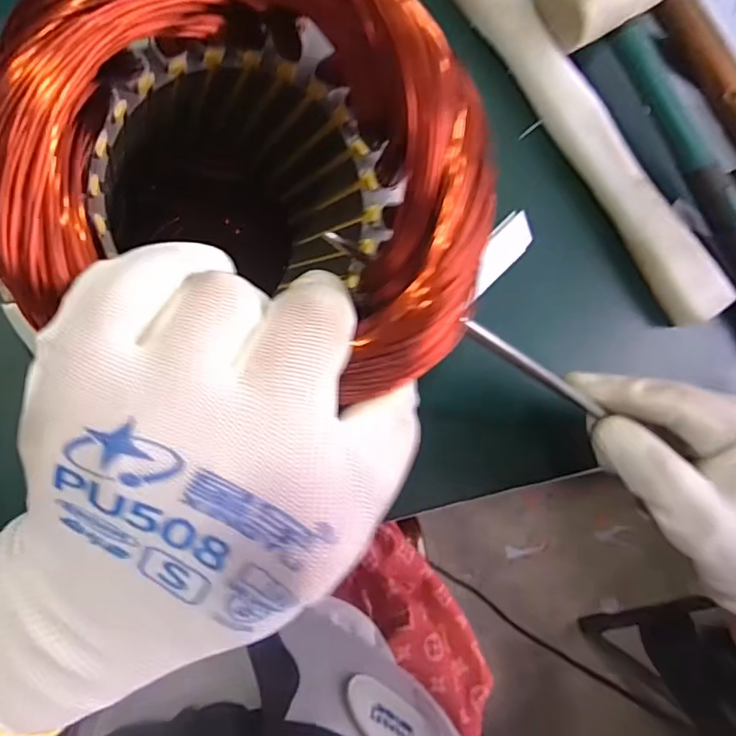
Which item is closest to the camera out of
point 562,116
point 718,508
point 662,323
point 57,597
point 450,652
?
point 57,597

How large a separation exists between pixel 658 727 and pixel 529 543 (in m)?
0.42

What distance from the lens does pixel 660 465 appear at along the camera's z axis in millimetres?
266

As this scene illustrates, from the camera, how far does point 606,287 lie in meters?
0.40

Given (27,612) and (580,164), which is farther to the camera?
(580,164)

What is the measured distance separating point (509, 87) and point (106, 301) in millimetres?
327

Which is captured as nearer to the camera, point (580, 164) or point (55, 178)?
point (55, 178)

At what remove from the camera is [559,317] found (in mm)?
435

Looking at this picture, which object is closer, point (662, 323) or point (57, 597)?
point (57, 597)

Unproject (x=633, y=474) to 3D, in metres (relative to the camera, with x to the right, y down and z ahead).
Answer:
(0.118, 0.047, 0.273)

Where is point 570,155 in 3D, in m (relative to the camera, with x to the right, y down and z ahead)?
(0.124, -0.136, 0.353)

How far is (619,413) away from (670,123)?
0.658 ft

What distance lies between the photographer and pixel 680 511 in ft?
0.88

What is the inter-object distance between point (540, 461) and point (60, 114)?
1.032 ft

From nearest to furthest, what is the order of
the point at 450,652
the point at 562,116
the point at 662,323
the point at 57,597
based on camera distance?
1. the point at 57,597
2. the point at 562,116
3. the point at 662,323
4. the point at 450,652

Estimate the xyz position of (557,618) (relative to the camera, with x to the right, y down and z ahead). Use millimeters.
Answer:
(386, 523, 1265)

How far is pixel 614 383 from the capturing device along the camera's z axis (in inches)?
10.73

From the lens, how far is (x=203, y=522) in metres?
0.11

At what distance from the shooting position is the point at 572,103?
336 mm

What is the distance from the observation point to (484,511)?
1.20 m

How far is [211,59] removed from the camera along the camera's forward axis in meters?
0.15

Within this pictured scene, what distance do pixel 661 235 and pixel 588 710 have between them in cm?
124.5

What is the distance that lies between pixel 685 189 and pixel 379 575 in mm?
347
